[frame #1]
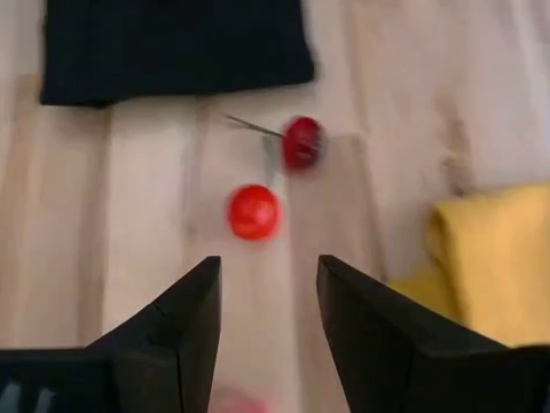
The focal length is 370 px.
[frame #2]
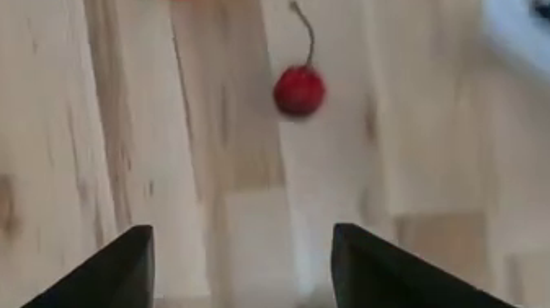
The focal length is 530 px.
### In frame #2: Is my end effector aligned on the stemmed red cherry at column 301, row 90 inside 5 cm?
Yep.

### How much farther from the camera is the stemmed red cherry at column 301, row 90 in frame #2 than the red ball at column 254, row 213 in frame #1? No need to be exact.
6 cm.

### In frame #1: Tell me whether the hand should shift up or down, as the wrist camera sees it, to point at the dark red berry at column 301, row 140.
Up.

